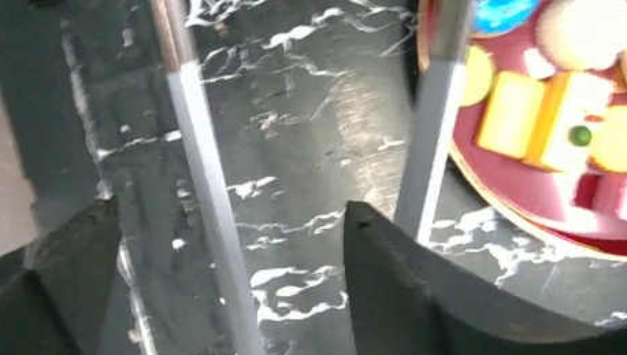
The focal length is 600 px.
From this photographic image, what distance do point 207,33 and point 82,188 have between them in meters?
0.141

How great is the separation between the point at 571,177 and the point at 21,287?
1.372ft

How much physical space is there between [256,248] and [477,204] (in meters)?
0.161

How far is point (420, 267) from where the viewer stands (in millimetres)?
103

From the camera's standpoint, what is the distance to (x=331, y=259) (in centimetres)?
43.1

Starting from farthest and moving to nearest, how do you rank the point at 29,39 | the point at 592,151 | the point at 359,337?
the point at 592,151 > the point at 29,39 > the point at 359,337

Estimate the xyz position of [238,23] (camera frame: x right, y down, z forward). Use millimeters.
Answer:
(-54, -109, 414)

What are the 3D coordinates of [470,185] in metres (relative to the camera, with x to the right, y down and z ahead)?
(0.110, 0.005, 0.437)

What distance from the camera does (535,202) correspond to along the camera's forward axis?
1.437ft

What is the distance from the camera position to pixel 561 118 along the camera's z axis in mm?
399

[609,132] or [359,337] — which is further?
[609,132]

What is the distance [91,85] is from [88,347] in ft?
1.060

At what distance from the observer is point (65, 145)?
1.337ft

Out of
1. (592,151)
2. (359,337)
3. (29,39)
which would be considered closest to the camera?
(359,337)

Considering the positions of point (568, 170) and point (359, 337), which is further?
point (568, 170)

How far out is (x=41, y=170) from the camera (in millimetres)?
407

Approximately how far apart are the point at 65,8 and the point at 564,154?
1.163 ft

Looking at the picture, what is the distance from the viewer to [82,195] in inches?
16.18

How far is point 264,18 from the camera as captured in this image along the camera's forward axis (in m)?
0.416

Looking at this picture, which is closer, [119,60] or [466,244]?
[119,60]

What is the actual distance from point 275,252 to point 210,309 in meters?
0.063

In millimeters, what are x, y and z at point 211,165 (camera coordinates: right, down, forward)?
(-24, -3, 134)

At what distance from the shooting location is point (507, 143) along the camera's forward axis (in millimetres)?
422
